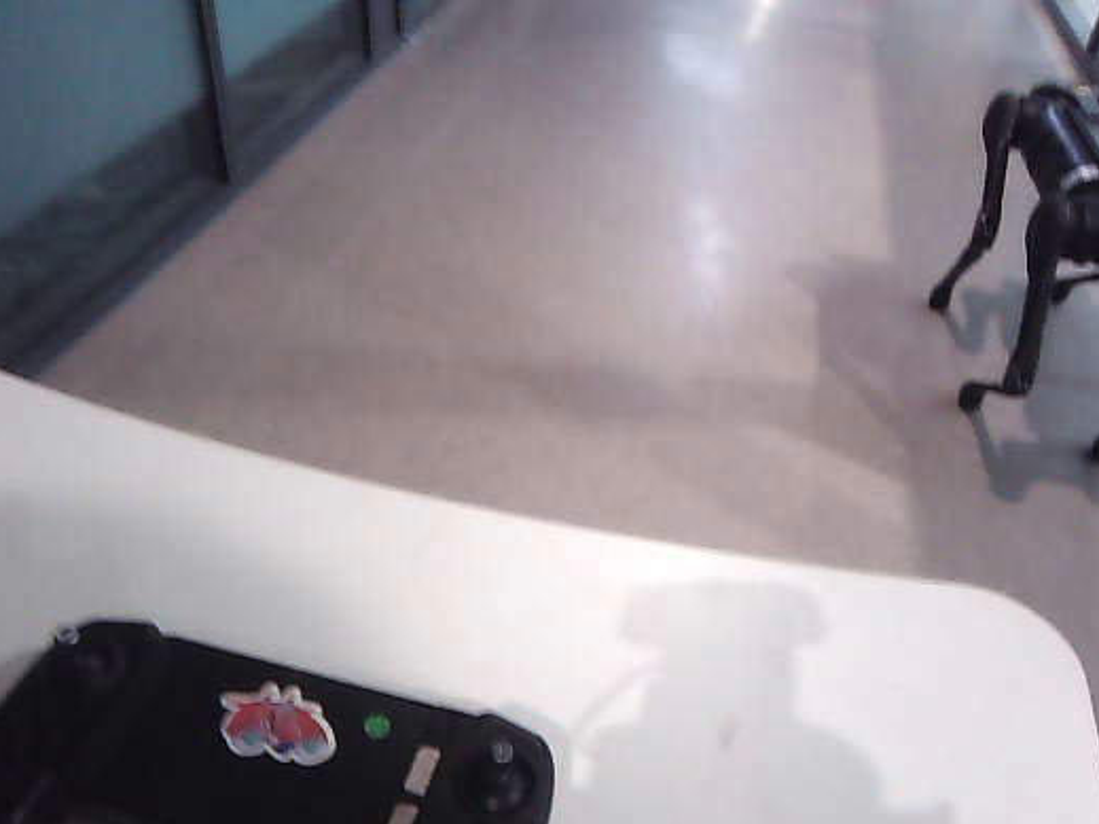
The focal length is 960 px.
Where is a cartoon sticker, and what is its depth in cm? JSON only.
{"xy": [274, 721], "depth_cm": 38.8}
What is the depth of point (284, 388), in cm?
173.8
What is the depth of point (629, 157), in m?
2.593
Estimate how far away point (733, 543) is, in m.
1.501
